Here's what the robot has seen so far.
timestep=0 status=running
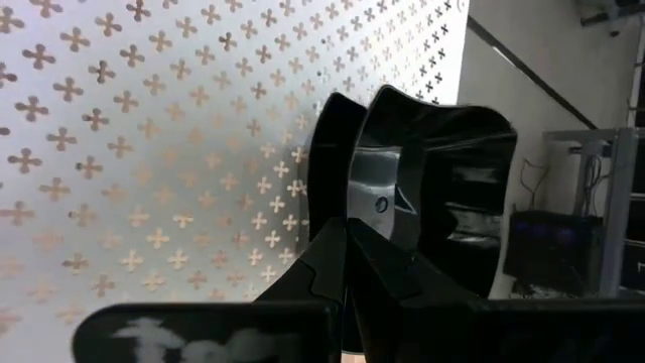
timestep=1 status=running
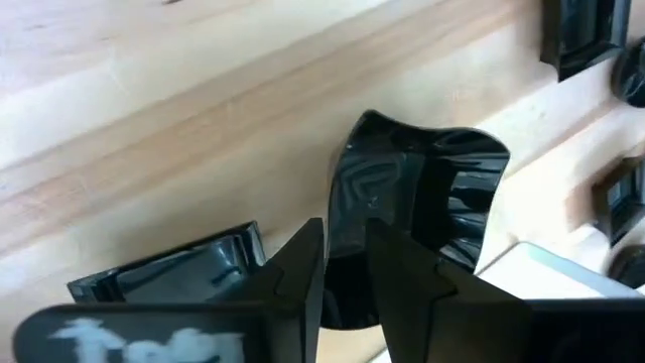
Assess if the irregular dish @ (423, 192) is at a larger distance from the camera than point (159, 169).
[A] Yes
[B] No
[A] Yes
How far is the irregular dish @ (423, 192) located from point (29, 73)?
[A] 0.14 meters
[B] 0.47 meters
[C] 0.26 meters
[A] 0.14 meters
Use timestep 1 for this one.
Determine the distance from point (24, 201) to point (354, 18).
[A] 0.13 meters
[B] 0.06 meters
[A] 0.13 meters
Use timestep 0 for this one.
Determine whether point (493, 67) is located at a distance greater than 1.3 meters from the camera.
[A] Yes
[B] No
[A] Yes
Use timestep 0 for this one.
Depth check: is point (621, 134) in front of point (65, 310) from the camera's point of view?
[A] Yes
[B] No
[B] No
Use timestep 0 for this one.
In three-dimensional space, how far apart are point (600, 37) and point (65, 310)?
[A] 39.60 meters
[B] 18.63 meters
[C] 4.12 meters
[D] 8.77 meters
[C] 4.12 meters
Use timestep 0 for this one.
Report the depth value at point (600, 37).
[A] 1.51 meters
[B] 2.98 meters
[B] 2.98 meters
